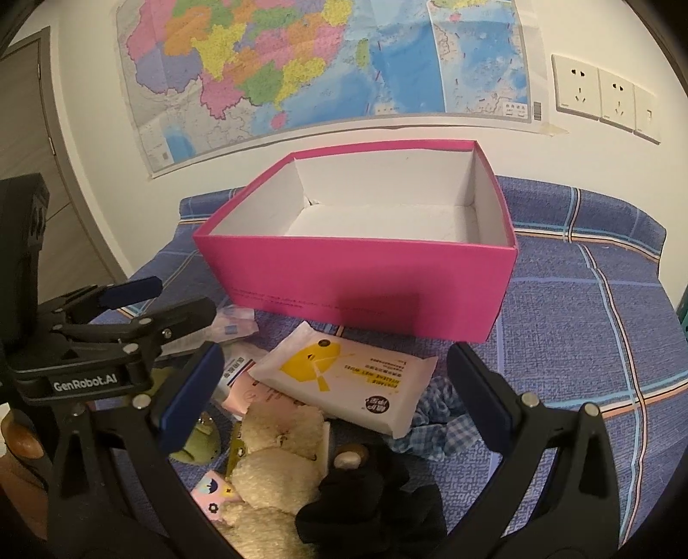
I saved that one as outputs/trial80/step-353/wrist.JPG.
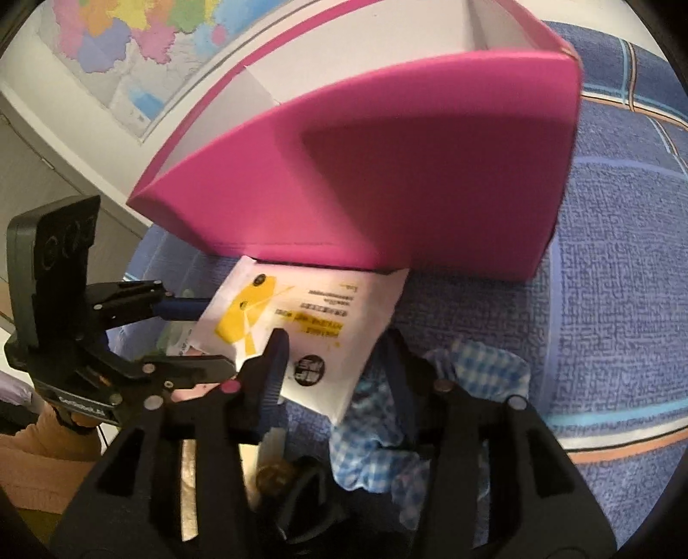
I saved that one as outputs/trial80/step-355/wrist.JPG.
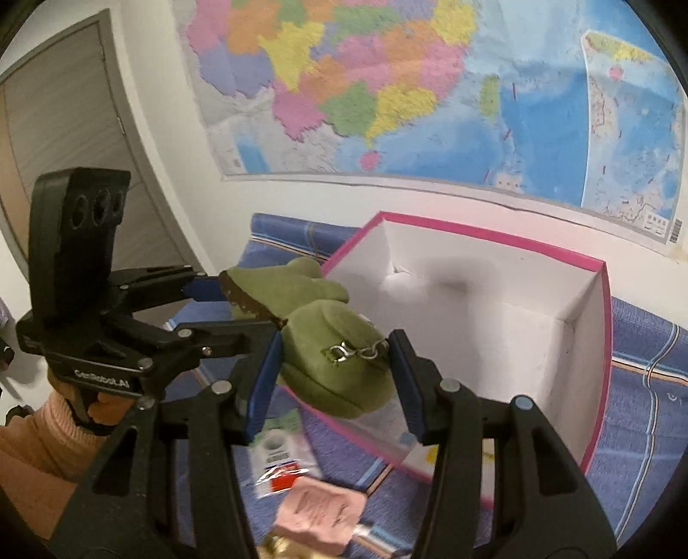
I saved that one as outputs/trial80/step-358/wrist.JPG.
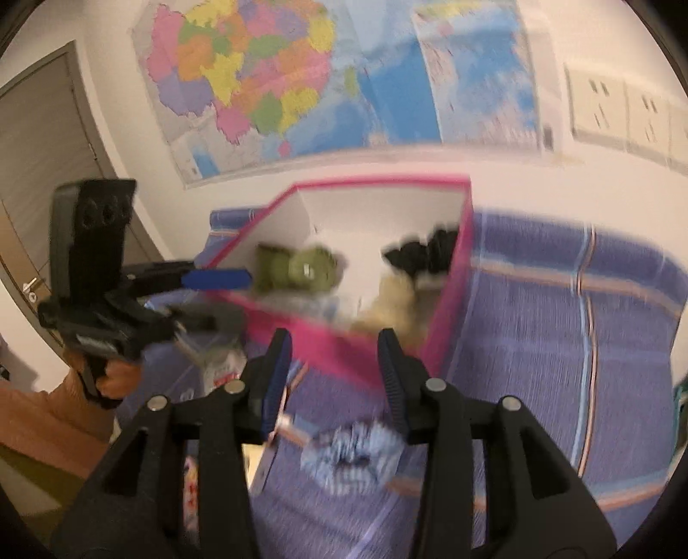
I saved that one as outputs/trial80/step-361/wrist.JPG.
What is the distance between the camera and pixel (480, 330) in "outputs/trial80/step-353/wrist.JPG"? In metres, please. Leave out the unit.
0.192

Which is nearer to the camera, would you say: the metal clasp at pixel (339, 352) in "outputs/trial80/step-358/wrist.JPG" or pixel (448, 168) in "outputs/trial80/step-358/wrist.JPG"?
metal clasp at pixel (339, 352) in "outputs/trial80/step-358/wrist.JPG"

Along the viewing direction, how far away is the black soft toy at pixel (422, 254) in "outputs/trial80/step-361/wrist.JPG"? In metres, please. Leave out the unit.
0.271

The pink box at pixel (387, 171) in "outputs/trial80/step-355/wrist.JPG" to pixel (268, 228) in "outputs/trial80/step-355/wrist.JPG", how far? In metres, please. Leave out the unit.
0.084

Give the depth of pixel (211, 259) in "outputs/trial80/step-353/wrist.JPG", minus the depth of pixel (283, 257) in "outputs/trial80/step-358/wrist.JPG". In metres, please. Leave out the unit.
-0.282

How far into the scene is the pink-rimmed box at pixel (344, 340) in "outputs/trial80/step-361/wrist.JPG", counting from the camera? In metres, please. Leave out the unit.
0.180

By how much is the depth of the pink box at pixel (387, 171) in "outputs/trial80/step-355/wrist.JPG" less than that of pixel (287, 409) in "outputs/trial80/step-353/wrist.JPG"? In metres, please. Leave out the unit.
0.098

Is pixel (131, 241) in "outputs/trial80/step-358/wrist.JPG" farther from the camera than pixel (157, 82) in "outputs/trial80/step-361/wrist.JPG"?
Yes.

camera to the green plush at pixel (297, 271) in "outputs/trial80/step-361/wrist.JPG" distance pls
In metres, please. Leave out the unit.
0.340

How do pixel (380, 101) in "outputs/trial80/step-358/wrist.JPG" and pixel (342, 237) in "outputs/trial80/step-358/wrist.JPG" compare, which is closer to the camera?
pixel (380, 101) in "outputs/trial80/step-358/wrist.JPG"

